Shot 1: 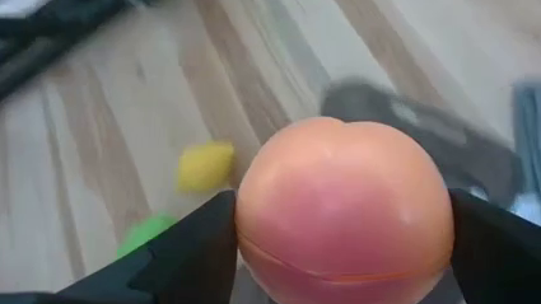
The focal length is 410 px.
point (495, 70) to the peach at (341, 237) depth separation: 23.8 centimetres
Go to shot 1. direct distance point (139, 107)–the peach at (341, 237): 41.8 centimetres
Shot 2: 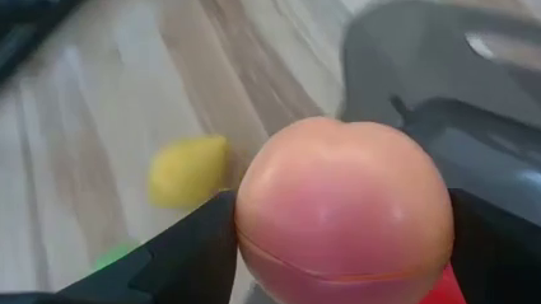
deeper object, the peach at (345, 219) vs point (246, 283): point (246, 283)
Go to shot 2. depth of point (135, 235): 30.8 centimetres
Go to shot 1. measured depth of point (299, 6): 41.5 centimetres
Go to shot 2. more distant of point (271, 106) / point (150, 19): point (150, 19)
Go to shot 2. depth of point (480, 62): 16.1 centimetres
